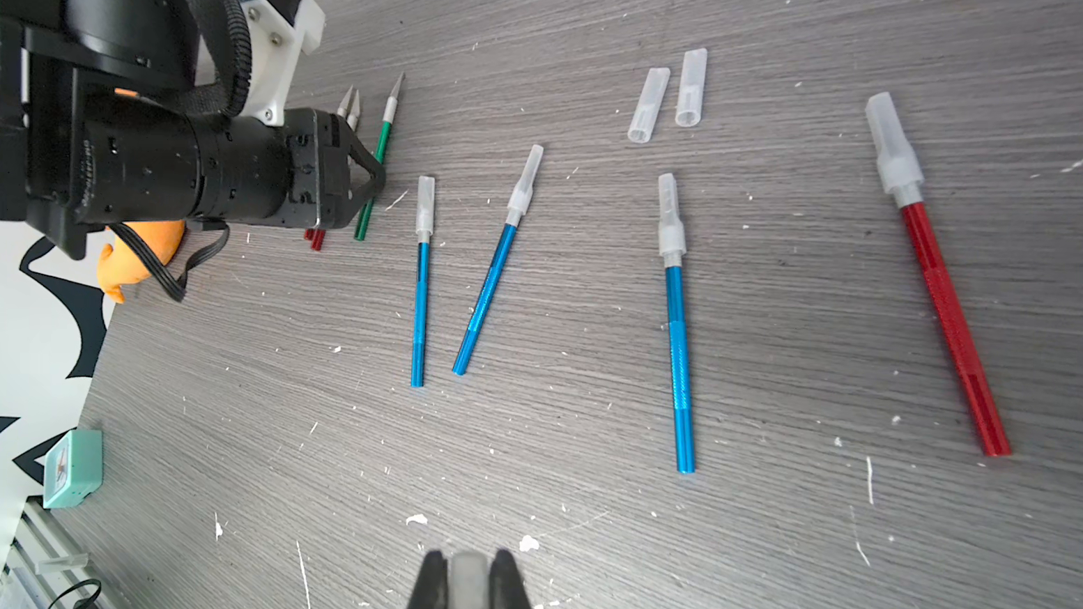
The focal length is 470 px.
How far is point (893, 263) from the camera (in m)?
0.200
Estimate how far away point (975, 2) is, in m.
0.205
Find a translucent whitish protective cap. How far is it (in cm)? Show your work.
Location: (658, 79)
Edges: (636, 142), (660, 67)
Apparent span = √((660 − 636)² + (142 − 67)²) = 79 px
Real span ≈ 4.4 cm
Distance from the camera = focal length × real span ÷ apparent span = 470 × 4.4 ÷ 79 = 26.2 cm
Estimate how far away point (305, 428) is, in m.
0.368
